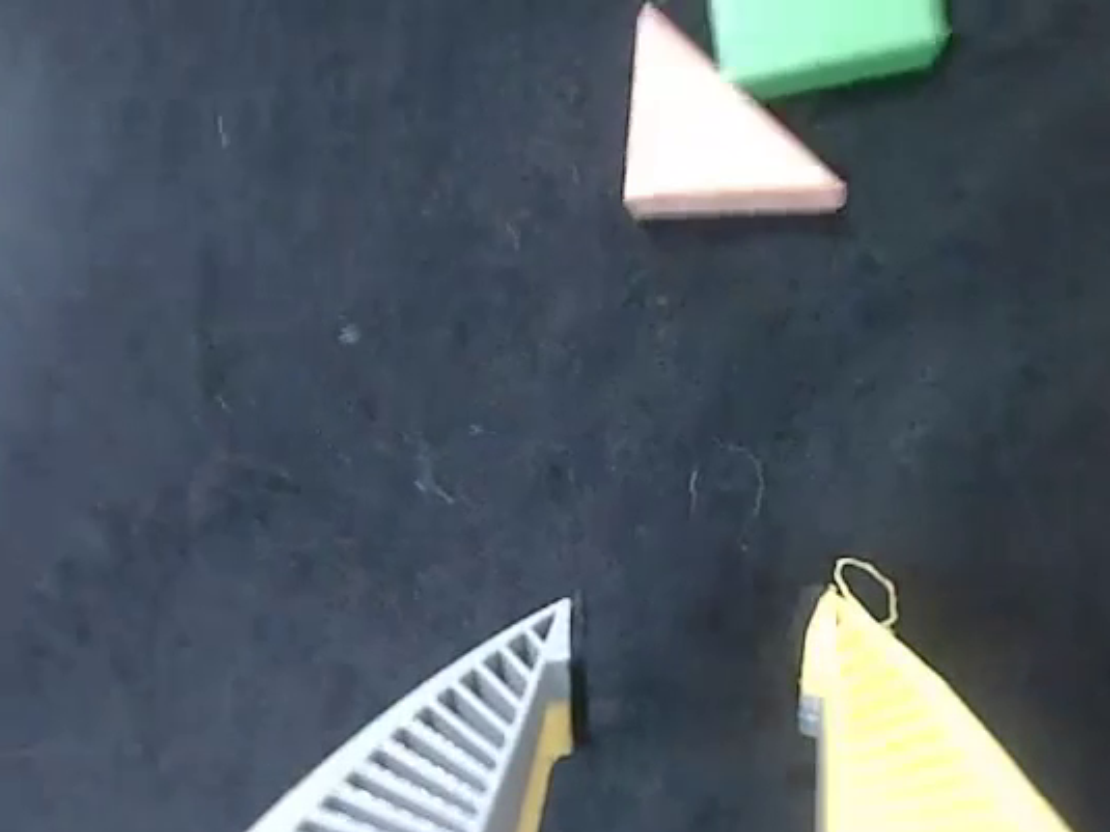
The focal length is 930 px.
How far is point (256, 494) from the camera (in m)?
0.163
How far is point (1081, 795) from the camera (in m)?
0.134
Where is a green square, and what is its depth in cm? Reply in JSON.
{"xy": [781, 46], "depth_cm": 14.9}
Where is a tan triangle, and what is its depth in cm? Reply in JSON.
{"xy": [706, 154], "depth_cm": 15.1}
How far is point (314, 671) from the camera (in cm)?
15.6
